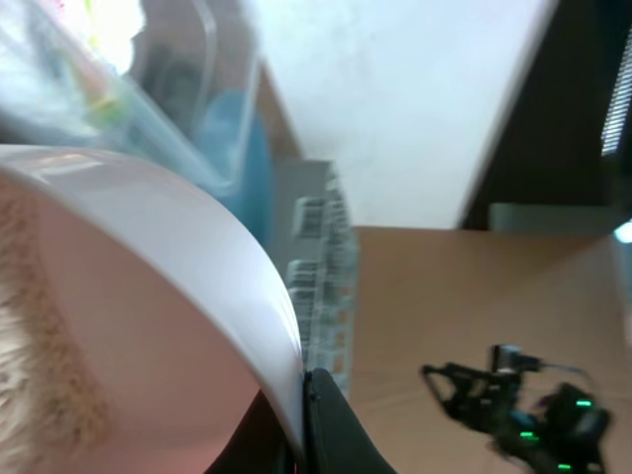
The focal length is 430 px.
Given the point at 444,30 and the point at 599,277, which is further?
the point at 599,277

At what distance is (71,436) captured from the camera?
135mm

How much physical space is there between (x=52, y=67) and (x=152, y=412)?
0.559ft

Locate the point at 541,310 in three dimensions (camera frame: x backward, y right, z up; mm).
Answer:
(-1133, 583, -190)

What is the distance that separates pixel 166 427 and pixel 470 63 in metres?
0.611

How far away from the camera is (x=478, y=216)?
1.160 m

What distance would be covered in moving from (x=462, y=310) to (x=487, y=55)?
0.748 m

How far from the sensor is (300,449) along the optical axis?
0.218ft

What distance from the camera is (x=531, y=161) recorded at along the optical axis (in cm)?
89.8

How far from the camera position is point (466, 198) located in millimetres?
1042

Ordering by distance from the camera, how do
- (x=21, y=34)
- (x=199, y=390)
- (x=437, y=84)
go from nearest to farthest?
(x=199, y=390)
(x=21, y=34)
(x=437, y=84)

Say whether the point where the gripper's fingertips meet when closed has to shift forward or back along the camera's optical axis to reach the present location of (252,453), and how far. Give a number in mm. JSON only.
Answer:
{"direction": "back", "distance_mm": 36}

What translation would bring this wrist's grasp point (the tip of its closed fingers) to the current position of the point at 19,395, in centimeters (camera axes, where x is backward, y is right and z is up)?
(-3.3, -8.7, -1.6)

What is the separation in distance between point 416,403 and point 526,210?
598mm

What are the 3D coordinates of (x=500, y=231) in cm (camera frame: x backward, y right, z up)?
(-120.8, 51.0, 1.6)

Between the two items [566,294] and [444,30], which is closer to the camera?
[444,30]

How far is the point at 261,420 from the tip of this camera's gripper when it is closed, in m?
0.027

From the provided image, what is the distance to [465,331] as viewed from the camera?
1151mm

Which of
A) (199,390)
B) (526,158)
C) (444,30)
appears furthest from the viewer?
(526,158)

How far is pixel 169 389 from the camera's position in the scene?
0.144 m

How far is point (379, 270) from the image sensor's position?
48.96 inches

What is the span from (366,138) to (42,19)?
0.669 metres

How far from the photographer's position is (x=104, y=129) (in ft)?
0.842

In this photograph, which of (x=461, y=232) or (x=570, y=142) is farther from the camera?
(x=461, y=232)

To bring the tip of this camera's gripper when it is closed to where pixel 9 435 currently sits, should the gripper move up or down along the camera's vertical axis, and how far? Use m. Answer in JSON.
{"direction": "down", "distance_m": 0.027}

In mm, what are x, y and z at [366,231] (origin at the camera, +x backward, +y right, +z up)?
(-1286, 149, 18)

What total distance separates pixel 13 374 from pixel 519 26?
613mm
